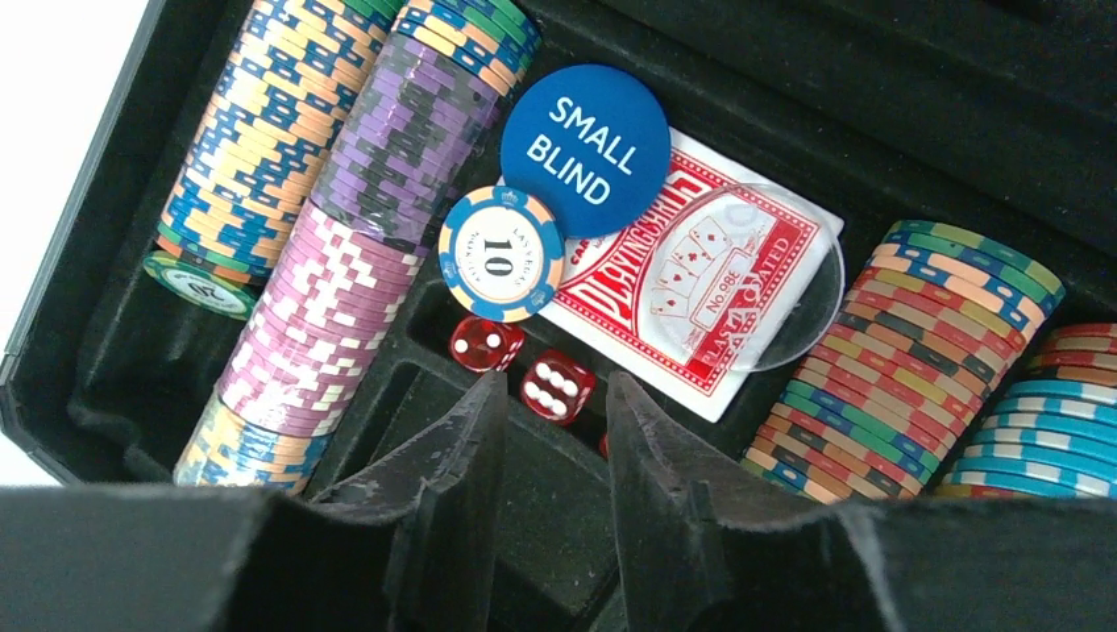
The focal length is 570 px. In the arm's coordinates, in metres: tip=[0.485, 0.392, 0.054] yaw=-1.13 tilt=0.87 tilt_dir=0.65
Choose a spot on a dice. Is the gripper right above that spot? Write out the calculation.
Dice: at (486, 341)
Where the gripper would land: (576, 368)
Gap right in the picture ≈ -0.028 m
Gap up in the picture ≈ 0.008 m
Picture right, in the arm's axes = (cos(yaw), sin(yaw)) = (cos(-1.13), sin(-1.13)) = (0.427, -0.904)
Picture up, in the arm's axes = (-sin(yaw), cos(yaw)) = (0.904, 0.427)
Move = gap right * picture right + gap up * picture up = -0.028 * (0.427, -0.904) + 0.008 * (0.904, 0.427) = (-0.005, 0.029) m
Goal = tip + move = (0.485, 0.392) + (-0.005, 0.029) = (0.480, 0.421) m
Length of the move = sqrt((-0.005)^2 + 0.029^2) = 0.029 m
Lined up (within 0.02 m)? 0.029 >= 0.02, so no
